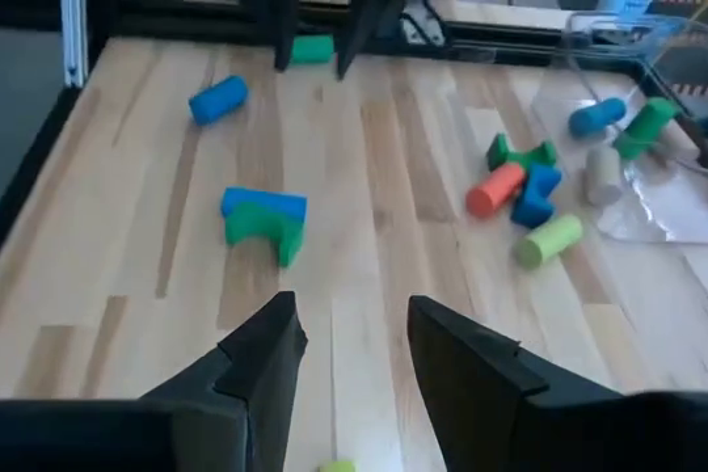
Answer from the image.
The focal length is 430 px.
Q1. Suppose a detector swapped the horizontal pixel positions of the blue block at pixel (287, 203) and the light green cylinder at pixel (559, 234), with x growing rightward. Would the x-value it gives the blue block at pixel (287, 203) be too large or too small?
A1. Too large

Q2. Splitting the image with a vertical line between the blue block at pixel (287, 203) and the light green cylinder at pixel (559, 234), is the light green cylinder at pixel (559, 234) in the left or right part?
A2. Right

